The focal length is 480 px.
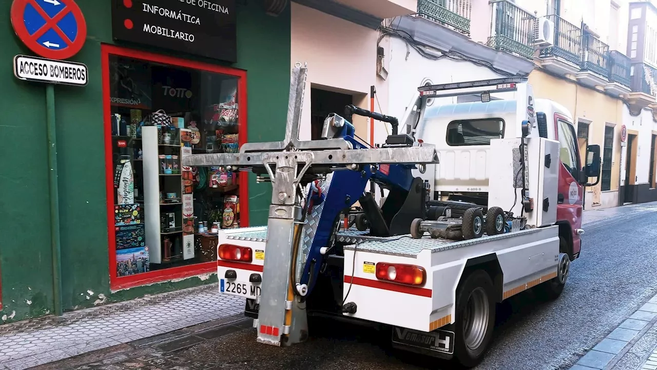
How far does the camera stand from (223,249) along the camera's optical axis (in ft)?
14.3

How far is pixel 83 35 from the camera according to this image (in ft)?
17.3

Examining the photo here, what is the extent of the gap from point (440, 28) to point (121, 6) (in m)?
7.24

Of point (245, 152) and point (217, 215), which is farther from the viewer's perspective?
point (217, 215)

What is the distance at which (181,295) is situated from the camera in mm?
6184

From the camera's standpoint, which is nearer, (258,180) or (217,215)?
(258,180)

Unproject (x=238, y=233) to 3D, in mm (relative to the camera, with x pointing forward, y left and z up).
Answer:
(4523, 851, -454)

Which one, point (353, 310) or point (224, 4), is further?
point (224, 4)

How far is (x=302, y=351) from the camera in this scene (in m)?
4.37

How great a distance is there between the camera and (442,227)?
4.21 metres

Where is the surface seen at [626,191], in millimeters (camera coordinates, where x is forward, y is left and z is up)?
(23281, -14493, -312)

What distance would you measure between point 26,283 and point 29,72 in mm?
2161

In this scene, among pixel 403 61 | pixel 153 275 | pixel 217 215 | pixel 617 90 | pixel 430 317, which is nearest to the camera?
pixel 430 317

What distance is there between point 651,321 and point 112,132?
261 inches

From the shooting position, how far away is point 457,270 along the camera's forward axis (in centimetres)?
358

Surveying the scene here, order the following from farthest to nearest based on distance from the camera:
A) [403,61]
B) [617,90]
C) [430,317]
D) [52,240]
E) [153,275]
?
[617,90] → [403,61] → [153,275] → [52,240] → [430,317]

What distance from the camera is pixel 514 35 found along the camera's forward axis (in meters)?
14.1

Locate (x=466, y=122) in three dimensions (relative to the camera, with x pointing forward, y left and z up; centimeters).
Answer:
(652, -189, 86)

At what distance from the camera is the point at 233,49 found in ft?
22.8

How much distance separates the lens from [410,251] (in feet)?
11.3

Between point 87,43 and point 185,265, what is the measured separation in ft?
10.1

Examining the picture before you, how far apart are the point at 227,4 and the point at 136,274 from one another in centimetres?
389

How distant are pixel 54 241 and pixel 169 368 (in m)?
2.16
